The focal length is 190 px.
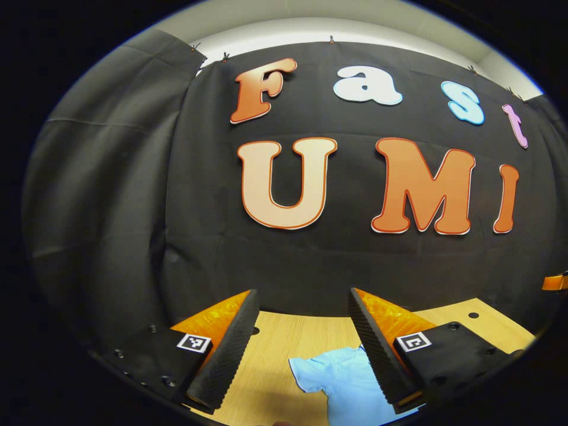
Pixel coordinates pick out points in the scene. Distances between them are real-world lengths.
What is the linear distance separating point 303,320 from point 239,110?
0.94m

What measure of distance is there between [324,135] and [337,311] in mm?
677

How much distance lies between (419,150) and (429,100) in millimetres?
288

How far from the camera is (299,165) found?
1.872 ft

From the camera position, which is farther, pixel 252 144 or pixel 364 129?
pixel 252 144

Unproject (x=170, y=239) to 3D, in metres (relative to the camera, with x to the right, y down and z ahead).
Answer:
(-0.428, 0.106, 0.609)

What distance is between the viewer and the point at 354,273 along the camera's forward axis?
0.53 metres

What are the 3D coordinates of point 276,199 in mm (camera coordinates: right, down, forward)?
(-24, -48, 598)

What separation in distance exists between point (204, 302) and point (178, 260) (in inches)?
8.91

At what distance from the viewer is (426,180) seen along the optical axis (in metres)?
0.44

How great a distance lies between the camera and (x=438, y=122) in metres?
0.42

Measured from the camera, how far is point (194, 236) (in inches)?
25.24

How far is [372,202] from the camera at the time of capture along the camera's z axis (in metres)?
0.50

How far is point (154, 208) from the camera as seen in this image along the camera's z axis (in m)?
0.56

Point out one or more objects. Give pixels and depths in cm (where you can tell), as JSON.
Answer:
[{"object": "shirt", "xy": [348, 384]}, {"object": "table", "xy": [280, 349], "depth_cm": 41.7}]

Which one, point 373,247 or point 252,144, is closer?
point 373,247

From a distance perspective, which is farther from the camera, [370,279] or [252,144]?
[252,144]

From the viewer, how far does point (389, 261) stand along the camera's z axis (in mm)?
486
